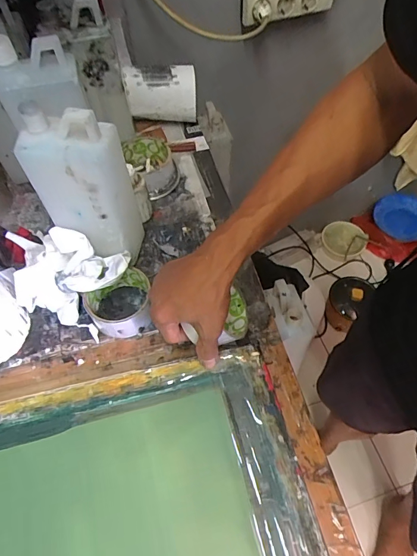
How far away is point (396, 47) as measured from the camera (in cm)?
33.6

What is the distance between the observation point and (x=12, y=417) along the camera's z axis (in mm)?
414

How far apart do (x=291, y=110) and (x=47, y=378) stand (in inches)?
37.51

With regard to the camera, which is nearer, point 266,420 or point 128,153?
point 266,420

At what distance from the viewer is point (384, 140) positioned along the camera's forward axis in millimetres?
383

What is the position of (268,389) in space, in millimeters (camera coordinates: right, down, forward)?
(67, 125, 425)

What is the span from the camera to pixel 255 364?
0.440 meters

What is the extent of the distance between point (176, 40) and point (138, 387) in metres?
0.732

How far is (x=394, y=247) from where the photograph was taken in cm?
144.7

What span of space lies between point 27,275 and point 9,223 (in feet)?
0.461

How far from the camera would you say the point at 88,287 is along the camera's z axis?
1.572ft

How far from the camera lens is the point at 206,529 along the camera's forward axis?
1.202 feet

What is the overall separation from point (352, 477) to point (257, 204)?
1.037 metres

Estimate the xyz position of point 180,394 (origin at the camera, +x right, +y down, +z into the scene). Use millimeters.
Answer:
(-31, 130, 425)

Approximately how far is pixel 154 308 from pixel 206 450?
6.31 inches

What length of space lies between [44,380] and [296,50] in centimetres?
92.5

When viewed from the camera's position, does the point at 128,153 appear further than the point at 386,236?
No

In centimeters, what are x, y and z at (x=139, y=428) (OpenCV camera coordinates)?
(-7.4, 16.2, 41.1)

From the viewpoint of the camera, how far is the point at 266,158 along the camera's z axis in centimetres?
115.6

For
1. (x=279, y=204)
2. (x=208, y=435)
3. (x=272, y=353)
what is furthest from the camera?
(x=272, y=353)

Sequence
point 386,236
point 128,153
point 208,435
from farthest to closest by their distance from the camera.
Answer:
point 386,236, point 128,153, point 208,435

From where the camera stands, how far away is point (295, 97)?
1.058 m

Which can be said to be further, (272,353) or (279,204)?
(272,353)
